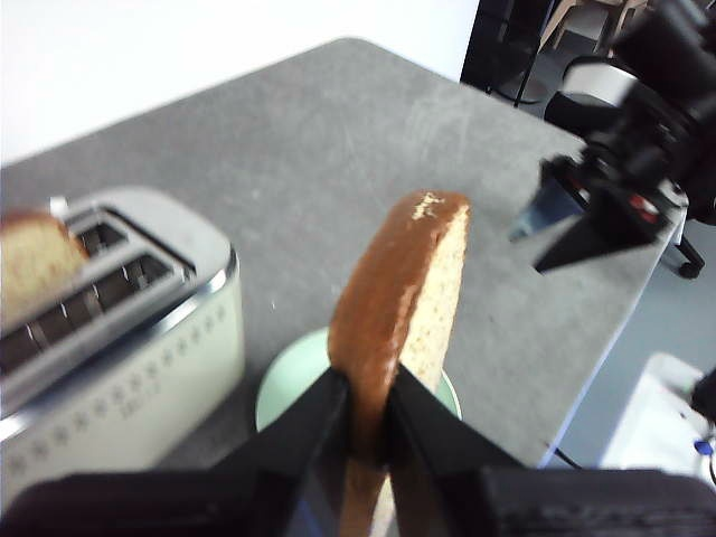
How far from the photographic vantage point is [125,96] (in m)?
0.807

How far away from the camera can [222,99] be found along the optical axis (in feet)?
2.969

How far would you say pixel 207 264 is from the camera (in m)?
0.391

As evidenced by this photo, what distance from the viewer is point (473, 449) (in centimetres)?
8.4

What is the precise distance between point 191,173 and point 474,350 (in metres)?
0.478

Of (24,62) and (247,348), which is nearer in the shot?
(247,348)

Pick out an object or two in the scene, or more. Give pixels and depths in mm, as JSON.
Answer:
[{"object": "toaster", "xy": [135, 337], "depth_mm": 342}, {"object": "bread", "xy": [408, 291], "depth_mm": 109}, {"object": "plate", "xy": [292, 380], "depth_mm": 529}]

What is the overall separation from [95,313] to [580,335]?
0.525 metres

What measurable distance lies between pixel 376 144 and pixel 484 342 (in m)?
0.415

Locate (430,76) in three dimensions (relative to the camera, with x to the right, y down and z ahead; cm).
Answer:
(13.3, -40.0, 105.7)

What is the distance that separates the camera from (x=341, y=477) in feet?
0.368

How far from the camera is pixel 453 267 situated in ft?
0.491

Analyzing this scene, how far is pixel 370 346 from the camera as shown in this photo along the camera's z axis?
10.5cm

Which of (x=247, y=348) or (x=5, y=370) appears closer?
(x=5, y=370)

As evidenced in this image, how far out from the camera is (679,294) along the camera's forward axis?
1878mm

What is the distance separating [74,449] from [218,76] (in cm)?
76.0

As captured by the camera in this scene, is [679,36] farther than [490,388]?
No

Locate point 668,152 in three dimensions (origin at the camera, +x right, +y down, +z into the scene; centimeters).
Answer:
(20.6, -7.9, 34.8)
